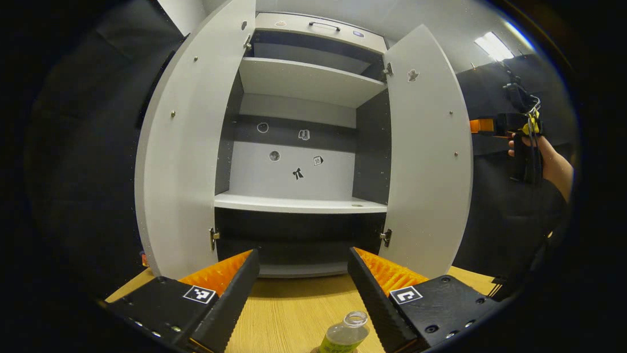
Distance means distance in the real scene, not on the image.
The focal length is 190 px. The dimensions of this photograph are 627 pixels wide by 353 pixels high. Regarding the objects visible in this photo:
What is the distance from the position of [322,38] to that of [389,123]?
0.388 metres

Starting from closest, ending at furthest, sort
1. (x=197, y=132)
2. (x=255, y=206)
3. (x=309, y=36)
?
(x=197, y=132), (x=255, y=206), (x=309, y=36)

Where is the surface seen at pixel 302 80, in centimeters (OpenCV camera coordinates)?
(-3.1, -35.1, 51.0)

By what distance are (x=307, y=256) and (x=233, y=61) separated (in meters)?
0.618

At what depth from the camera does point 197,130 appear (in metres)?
0.223

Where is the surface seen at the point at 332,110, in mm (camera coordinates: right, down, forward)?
(76, -295, 679)

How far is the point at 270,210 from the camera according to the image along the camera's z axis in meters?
0.370

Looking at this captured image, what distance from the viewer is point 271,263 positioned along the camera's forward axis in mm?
422

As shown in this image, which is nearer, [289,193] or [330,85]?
[330,85]

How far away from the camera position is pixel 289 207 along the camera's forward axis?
0.384 metres

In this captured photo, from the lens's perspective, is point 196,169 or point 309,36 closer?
point 196,169

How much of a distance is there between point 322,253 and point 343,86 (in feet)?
2.012

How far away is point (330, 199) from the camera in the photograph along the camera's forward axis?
69.5cm

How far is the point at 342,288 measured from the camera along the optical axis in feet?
1.586

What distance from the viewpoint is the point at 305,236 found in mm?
644

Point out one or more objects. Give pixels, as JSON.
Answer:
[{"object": "light wood-grain tabletop", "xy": [289, 311]}]

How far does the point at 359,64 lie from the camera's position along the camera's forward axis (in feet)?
1.851

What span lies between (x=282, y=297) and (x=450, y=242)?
458 millimetres
